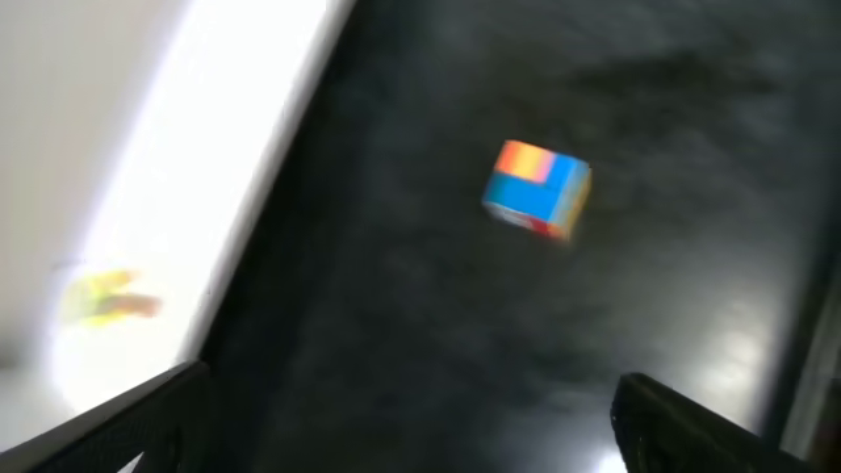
Operator: Relative to my gripper, is the coloured block on the left or the right? Reply in plain English.
Robot: Looks like right.
Operator: How much does the wrist need to advance for the fingertips to be even with the coloured block? Reply in plain English.
Robot: The coloured block is 22.1 cm ahead.
